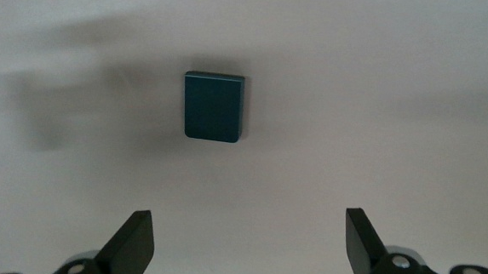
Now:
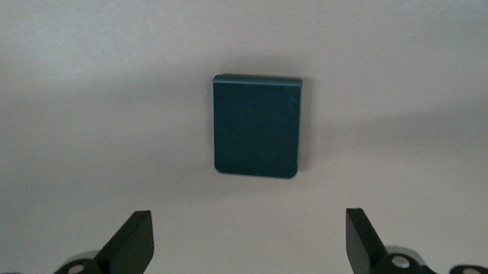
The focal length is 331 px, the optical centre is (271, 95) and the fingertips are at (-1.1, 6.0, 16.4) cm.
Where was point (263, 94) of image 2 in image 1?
[218, 86]
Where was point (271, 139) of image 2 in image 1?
[222, 116]
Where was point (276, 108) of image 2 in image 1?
[226, 96]
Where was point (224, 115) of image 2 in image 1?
[192, 99]
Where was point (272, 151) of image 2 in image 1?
[222, 124]
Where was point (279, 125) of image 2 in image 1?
[228, 107]
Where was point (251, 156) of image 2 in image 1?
[209, 126]
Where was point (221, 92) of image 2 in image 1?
[190, 83]
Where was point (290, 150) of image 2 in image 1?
[234, 123]
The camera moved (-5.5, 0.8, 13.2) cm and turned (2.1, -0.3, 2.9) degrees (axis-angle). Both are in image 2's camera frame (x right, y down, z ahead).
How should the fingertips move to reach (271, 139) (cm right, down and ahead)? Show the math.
Same point in image 1: (222, 116)
Lens distortion: small
With the camera's turn undone = (222, 116) rotated by (-2.1, 0.3, -2.9) degrees = (225, 131)
Parallax in x = 225 - 271 = -46 px
Pixels from centre = 225 - 271 = -46 px
Depth = (focal length * move right - pixels from centre * move ahead) / parallax = (331 * (-5.5) - (-46) * 13.2) / (-46) = (-1820.5 - (-607.2)) / (-46) = -1213.3 / (-46) = 26.4 cm
Right of the camera = (x - centre x) * depth / focal length = (271 - 271) * 26.4 / 331 = 0.0 cm
Down from the camera = (y - centre y) * depth / focal length = (139 - 95) * 26.4 / 331 = 3.5 cm
Offset = (right, down, depth) - fingertips = (0.0, 3.5, 26.4) - (-1.1, 6.0, 16.4) = (1.1, -2.5, 10.0) cm
Would closing now pinch that exact spot? no
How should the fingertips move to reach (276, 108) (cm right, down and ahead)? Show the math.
Same point in image 1: (226, 96)
Lens distortion: small
With the camera's turn undone = (226, 96) rotated by (-2.1, 0.3, -2.9) degrees = (228, 110)
Parallax in x = 228 - 276 = -48 px
Pixels from centre = 228 - 271 = -43 px
Depth = (focal length * move right - pixels from centre * move ahead) / parallax = (331 * (-5.5) - (-43) * 13.2) / (-48) = (-1820.5 - (-567.6)) / (-48) = -1252.9 / (-48) = 26.1 cm
Right of the camera = (x - centre x) * depth / focal length = (276 - 271) * 26.1 / 331 = 0.4 cm
Down from the camera = (y - centre y) * depth / focal length = (108 - 95) * 26.1 / 331 = 1.0 cm
Offset = (right, down, depth) - fingertips = (0.4, 1.0, 26.1) - (-1.1, 6.0, 16.4) = (1.5, -5.0, 9.7) cm
Would closing now pinch that exact spot? no
